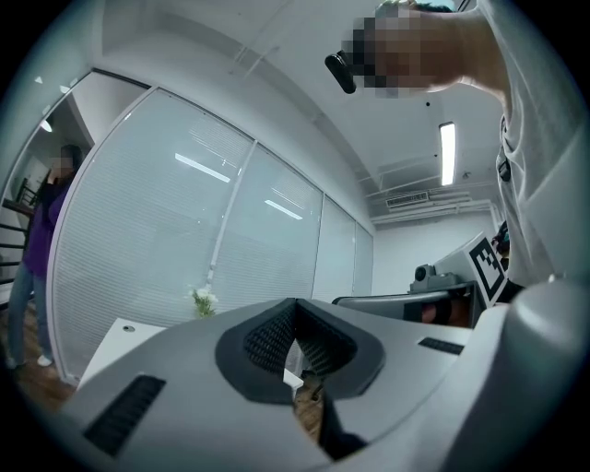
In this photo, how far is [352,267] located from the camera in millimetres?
2244

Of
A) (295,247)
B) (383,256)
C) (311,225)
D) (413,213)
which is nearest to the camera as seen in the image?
(295,247)

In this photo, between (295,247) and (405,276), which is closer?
(295,247)

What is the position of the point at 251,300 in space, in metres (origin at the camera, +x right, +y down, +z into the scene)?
(-0.345, 0.508, 1.032)

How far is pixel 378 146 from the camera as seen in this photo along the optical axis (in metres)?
1.936

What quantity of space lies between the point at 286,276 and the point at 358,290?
1.757 m

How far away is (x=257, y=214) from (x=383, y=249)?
125.70 inches

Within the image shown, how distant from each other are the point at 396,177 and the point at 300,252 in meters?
2.735

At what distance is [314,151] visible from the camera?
1809mm

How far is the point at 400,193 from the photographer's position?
2.638 metres

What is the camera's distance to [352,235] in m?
2.360

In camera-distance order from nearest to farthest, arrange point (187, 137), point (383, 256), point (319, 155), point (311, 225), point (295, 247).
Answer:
point (187, 137)
point (295, 247)
point (311, 225)
point (319, 155)
point (383, 256)

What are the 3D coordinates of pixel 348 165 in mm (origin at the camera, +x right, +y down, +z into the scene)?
(1139, -1494, 2607)

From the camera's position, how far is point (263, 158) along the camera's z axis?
4.057 feet

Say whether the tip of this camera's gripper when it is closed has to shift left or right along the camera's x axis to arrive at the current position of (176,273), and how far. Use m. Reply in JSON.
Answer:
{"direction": "left", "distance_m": 0.749}

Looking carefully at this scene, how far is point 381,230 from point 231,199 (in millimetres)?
3575

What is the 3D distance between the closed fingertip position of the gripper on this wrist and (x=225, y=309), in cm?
104.4

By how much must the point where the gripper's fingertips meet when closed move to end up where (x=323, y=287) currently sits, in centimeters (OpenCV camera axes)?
(34.6, 56.9, 152.7)

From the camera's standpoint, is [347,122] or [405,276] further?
[405,276]

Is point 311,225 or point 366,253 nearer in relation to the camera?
point 311,225

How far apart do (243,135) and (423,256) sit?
3855 mm

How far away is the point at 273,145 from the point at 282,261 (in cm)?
120.7

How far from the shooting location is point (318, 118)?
1838 mm

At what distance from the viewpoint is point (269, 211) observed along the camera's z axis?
4.075 ft

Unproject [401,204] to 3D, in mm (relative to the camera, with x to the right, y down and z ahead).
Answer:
(2298, -702, 2513)

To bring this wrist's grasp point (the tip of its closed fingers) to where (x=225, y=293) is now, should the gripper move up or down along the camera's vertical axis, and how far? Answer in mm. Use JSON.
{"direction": "down", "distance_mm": 358}

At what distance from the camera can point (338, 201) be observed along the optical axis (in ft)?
6.896
